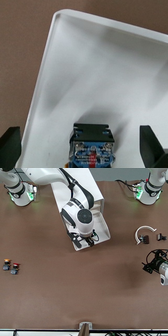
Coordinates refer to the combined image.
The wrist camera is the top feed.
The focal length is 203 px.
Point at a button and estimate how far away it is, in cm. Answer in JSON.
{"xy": [91, 153], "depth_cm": 16.0}
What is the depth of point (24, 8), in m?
0.234
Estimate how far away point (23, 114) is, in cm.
25.7
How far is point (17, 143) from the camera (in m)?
0.143
